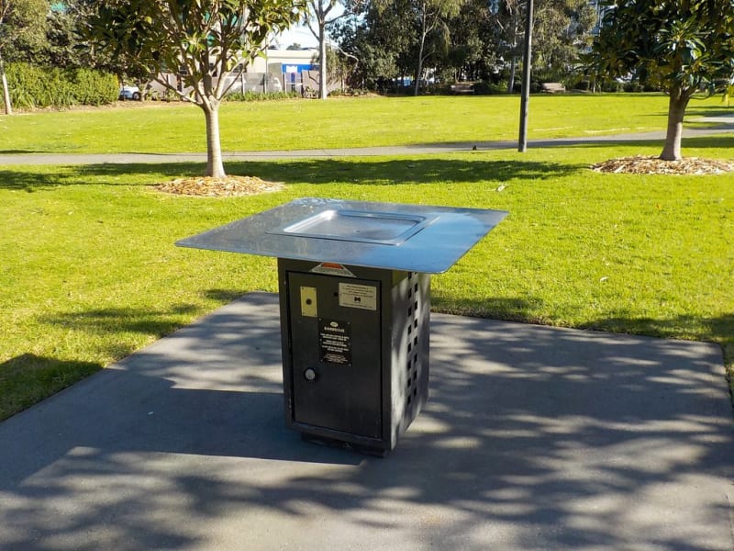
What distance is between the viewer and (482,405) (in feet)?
12.7

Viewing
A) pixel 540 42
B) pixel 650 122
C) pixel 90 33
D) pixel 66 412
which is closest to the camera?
pixel 66 412

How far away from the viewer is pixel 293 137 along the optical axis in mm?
19281

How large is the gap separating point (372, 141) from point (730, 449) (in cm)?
1526

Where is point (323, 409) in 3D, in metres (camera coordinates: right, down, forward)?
(-0.21, 0.65, 3.37)

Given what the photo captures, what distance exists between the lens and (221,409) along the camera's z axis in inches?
151

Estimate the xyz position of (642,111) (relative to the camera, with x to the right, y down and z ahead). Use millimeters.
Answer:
(10463, -6215, 26219)

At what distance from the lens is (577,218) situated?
8148 mm

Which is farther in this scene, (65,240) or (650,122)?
(650,122)

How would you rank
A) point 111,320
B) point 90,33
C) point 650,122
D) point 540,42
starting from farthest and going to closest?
1. point 540,42
2. point 650,122
3. point 90,33
4. point 111,320

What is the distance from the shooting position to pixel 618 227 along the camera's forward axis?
302 inches

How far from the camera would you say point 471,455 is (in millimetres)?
3354

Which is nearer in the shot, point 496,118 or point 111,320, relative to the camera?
point 111,320

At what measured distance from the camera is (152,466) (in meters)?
3.28

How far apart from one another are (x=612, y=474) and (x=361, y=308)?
4.56 feet

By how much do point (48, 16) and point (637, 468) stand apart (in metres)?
38.3

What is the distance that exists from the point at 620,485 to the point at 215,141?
919cm

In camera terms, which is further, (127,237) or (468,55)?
(468,55)

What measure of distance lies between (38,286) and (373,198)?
187 inches

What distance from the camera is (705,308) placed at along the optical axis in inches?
206

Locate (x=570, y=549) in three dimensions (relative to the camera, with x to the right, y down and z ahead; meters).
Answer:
(0.79, 1.06, 2.68)

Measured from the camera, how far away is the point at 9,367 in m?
4.35

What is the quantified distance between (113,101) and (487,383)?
38.1 metres
